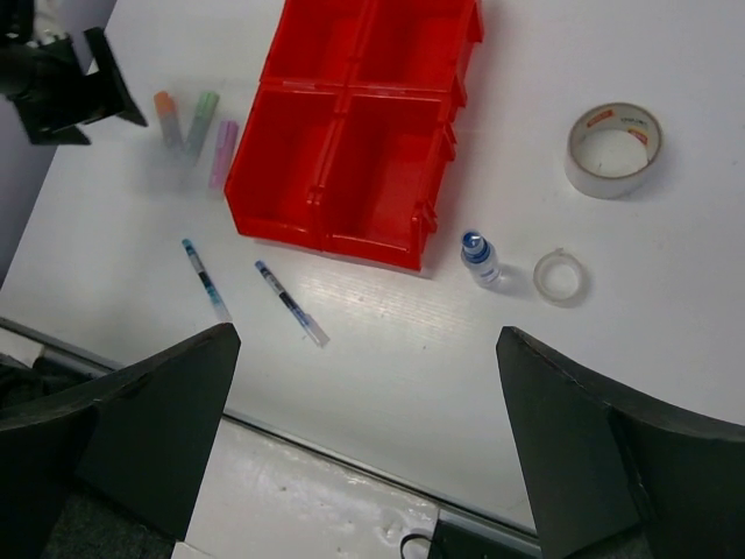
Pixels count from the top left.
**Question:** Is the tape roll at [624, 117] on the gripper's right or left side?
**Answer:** Right

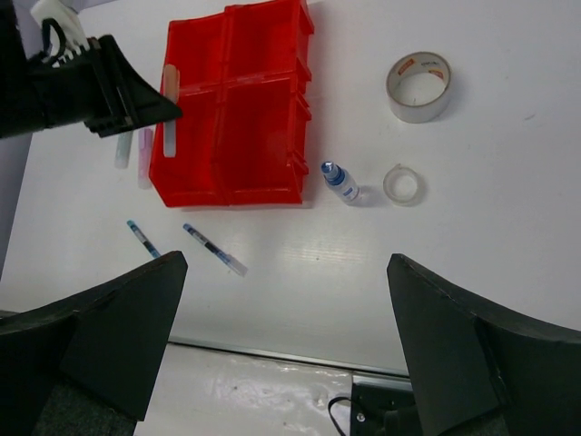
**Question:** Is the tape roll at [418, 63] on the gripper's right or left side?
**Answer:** Right

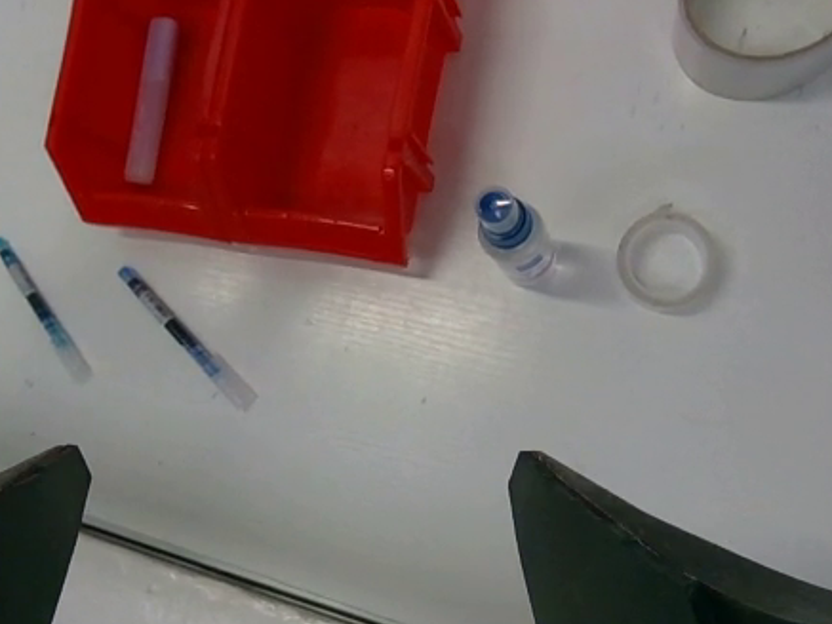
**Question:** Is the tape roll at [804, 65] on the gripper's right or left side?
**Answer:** Right

